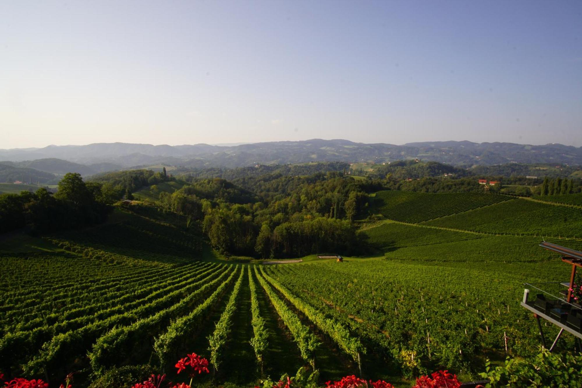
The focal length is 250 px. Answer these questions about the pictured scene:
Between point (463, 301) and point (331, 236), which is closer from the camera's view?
point (463, 301)

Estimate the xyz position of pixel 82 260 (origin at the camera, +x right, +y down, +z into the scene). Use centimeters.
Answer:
(-3242, 1027, 3881)

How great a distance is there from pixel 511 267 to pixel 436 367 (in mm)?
38933

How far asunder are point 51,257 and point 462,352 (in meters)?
51.4

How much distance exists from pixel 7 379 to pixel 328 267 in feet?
148

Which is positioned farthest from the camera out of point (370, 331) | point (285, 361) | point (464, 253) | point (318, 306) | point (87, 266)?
point (464, 253)

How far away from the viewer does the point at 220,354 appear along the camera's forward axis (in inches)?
447

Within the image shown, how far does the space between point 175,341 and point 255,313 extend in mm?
6598

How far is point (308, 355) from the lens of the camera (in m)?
11.7

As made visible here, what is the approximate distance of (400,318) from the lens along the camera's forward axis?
704 inches

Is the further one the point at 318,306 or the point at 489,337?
the point at 318,306

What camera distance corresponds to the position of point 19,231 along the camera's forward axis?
4656 centimetres

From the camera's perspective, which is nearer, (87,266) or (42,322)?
(42,322)

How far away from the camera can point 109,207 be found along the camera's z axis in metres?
68.5

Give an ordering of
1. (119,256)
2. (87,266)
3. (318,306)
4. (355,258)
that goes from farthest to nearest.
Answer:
(355,258)
(119,256)
(87,266)
(318,306)

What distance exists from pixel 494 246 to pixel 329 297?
47007 mm

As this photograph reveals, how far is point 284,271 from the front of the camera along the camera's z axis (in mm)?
48188

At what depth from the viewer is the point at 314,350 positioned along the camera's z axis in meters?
12.0

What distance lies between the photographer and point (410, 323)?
17172mm

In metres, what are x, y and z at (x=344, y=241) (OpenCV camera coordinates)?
(16.10, 14.39, 75.25)

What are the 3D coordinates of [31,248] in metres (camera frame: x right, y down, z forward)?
(-42.92, 9.04, 41.25)

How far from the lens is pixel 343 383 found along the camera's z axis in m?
5.33

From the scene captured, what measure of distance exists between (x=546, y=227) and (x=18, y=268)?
95.0 m
